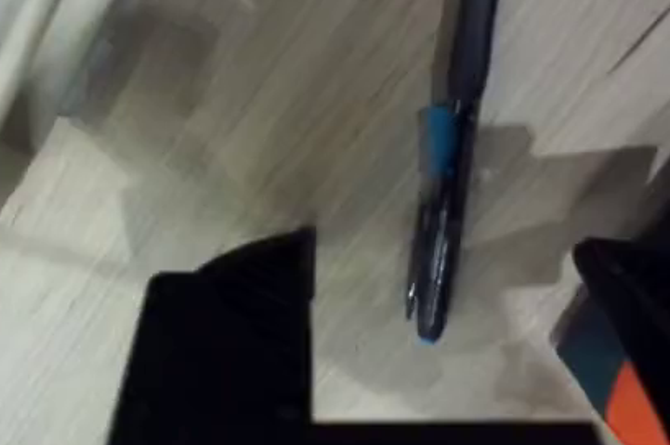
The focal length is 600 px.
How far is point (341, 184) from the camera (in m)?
0.197
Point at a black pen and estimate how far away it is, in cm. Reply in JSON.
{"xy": [452, 115], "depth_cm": 18.4}
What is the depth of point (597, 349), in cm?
22.6
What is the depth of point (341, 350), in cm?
23.0
